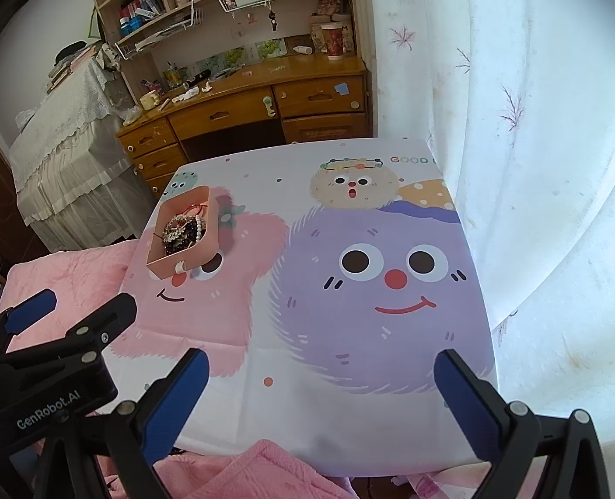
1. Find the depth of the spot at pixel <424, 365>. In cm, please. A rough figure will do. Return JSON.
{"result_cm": 29}
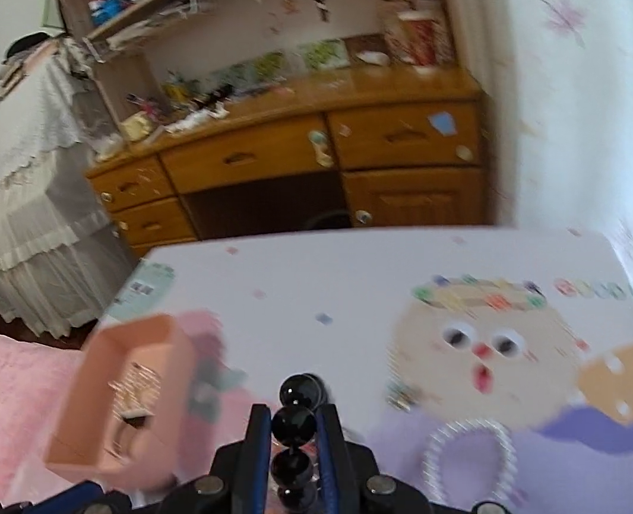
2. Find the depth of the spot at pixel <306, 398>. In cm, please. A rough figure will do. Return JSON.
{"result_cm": 12}
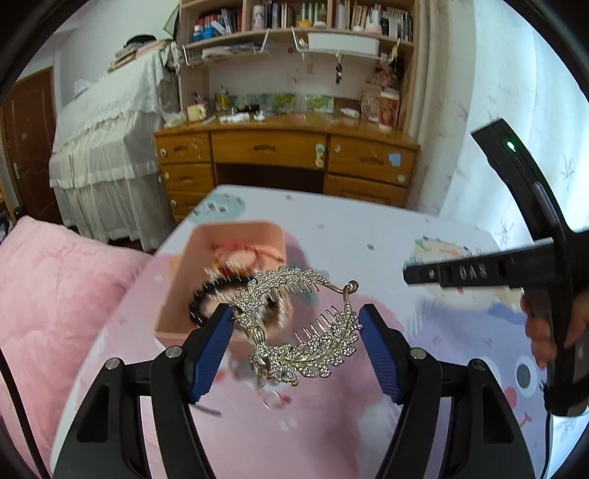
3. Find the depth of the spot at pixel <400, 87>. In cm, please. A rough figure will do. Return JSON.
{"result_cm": 86}
